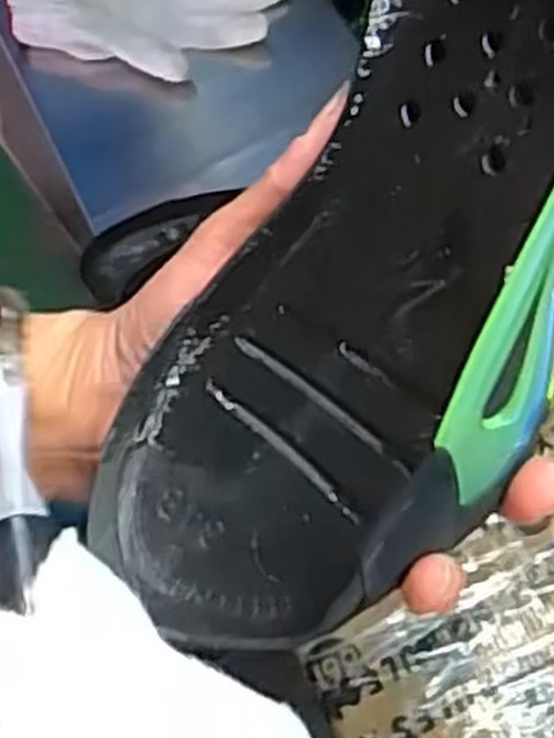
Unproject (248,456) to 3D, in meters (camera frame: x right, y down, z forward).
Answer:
(-0.007, 0.023, 0.273)

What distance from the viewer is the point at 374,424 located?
257 millimetres

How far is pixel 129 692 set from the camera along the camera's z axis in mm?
195

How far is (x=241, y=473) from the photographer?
10.77 inches

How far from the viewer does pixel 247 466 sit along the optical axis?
273 mm

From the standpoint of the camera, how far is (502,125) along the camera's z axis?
223mm

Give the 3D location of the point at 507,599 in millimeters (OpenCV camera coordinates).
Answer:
(128, 126, 555)

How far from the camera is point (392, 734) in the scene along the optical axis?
53.7 centimetres

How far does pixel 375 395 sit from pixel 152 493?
0.07 m

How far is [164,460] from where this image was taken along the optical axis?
279mm

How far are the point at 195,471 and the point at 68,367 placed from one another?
56mm

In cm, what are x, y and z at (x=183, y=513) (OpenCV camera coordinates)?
(-2.5, 3.8, 27.7)

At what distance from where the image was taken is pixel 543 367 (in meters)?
0.22

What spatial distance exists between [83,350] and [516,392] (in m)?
0.14

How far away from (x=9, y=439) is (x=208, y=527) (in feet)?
0.23

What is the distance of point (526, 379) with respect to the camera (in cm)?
22.3
